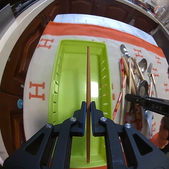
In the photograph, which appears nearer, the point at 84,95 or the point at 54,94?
the point at 54,94

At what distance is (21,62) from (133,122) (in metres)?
0.428

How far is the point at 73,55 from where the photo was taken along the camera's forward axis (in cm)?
21.3

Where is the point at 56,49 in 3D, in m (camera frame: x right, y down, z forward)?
(-0.085, -0.106, 0.216)

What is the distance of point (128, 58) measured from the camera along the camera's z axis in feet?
0.780

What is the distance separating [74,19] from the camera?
27.9 centimetres

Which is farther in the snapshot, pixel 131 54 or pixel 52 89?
pixel 131 54

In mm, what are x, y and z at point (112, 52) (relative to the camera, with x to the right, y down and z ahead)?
(92, -103, 236)

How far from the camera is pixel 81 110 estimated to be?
0.096 m

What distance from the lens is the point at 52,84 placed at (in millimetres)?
146

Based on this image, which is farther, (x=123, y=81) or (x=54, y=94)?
(x=123, y=81)

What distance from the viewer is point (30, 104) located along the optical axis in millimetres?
165

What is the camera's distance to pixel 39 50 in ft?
0.659

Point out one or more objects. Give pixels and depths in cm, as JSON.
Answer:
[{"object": "plain wooden chopstick", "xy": [88, 83], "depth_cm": 13.6}, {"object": "lime-green plastic tray", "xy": [104, 73], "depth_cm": 18.3}, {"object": "cream cloth", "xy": [38, 67], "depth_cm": 19.1}]

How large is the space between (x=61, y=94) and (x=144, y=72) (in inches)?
10.83

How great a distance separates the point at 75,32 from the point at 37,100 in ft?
0.812

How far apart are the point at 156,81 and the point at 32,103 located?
1.419ft

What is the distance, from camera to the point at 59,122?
164mm
